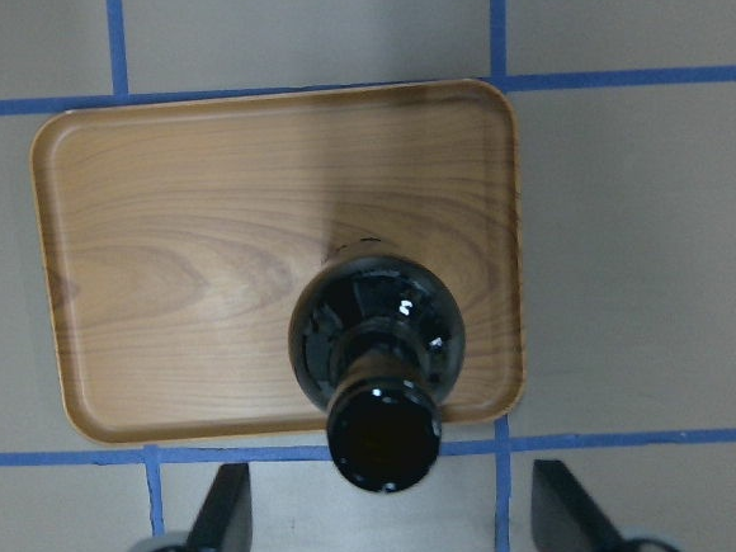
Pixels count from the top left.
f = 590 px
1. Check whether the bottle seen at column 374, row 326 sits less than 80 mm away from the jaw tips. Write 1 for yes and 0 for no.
1
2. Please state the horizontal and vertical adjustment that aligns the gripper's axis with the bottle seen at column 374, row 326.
left: 1 mm and up: 35 mm
